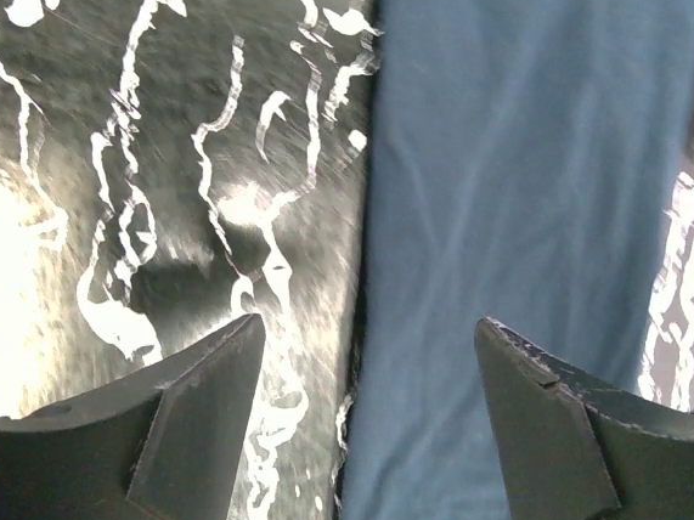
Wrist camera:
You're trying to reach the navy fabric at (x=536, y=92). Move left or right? Right
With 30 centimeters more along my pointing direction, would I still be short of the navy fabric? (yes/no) No
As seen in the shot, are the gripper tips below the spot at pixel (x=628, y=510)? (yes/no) No
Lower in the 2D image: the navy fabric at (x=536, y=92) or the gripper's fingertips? The gripper's fingertips
